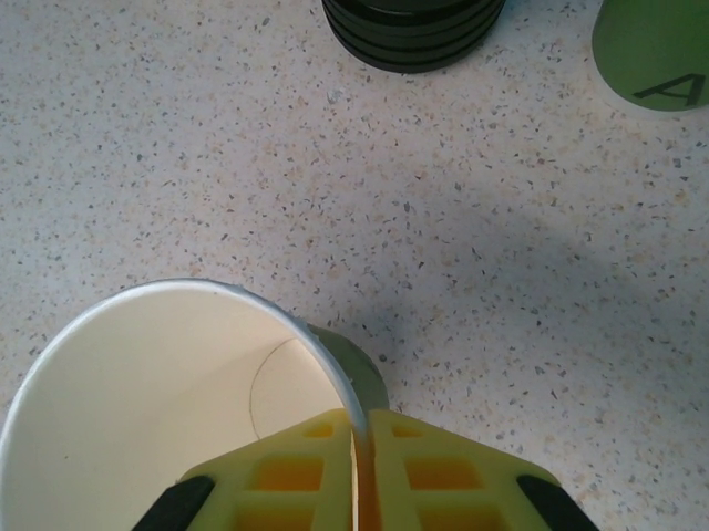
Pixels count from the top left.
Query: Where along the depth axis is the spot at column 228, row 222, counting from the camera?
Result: 23.0 cm
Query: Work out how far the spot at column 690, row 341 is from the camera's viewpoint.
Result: 18.5 cm
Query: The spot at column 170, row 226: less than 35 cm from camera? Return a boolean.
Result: True
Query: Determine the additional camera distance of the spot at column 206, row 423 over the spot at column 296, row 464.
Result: 8.1 cm
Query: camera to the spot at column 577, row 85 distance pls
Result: 20.7 cm
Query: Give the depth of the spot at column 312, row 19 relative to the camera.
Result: 23.7 cm
